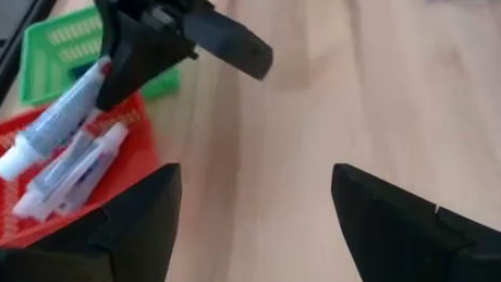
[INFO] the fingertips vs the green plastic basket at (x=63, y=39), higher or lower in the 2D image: lower
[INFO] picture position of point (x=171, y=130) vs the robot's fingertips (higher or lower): higher
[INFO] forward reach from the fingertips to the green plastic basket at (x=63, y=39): 298 mm
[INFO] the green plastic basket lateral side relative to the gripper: left
